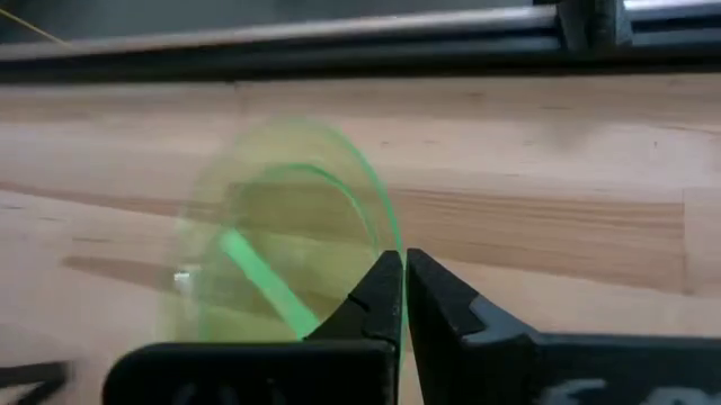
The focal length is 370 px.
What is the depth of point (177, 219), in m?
0.23
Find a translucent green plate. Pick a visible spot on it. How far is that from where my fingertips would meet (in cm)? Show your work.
Where the fingertips would meet: pixel (403, 266), depth ≈ 10.9 cm
Translucent green plate: pixel (288, 225), depth ≈ 20.0 cm
Ahead = object depth − fingertip depth = 20.0 − 10.9 = 9.1 cm
Right of the fingertips ≈ -5.4 cm
Down from the fingertips ≈ -0.7 cm
Straight-line distance = √(ahead² + right² + down²) = √(9.1² + (-5.4)² + (-0.7)²) = 10.6 cm
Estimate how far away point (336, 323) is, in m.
0.06
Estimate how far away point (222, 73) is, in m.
0.25
